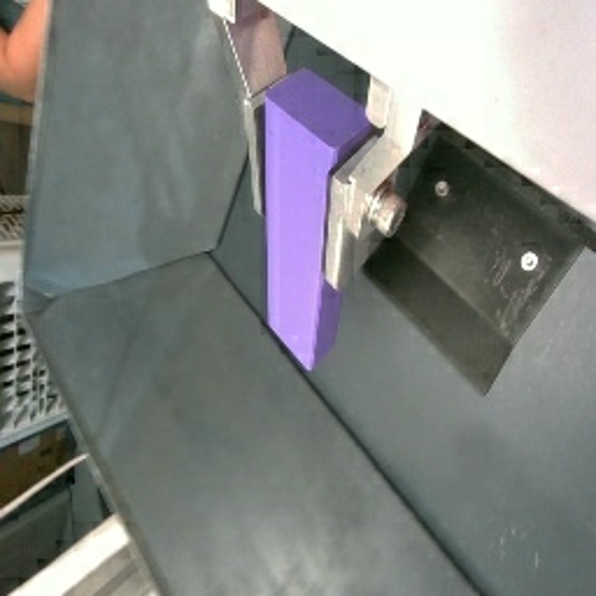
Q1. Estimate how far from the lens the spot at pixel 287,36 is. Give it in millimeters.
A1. About 356 millimeters.

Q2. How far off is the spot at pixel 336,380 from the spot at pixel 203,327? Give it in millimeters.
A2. Somewhere around 161 millimeters.

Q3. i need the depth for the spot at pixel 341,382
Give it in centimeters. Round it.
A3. The depth is 38 centimeters.

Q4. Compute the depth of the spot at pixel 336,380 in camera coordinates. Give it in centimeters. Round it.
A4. It's 38 centimeters away.

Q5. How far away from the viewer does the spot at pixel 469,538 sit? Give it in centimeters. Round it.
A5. Looks like 32 centimeters.

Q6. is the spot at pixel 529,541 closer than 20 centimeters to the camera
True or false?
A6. False.

